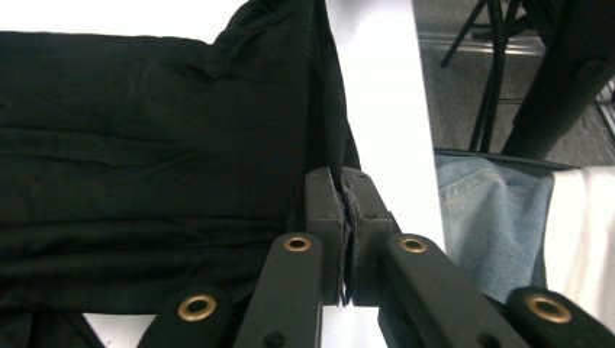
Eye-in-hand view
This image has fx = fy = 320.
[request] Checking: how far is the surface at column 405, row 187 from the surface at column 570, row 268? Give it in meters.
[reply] 0.139 meters
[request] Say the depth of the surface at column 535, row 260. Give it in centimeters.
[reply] 20.1 centimeters
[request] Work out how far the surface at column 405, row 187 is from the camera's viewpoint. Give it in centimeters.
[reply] 15.1 centimeters
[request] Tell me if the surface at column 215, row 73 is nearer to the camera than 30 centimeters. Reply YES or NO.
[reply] YES
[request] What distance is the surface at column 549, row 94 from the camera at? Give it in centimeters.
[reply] 31.2 centimeters
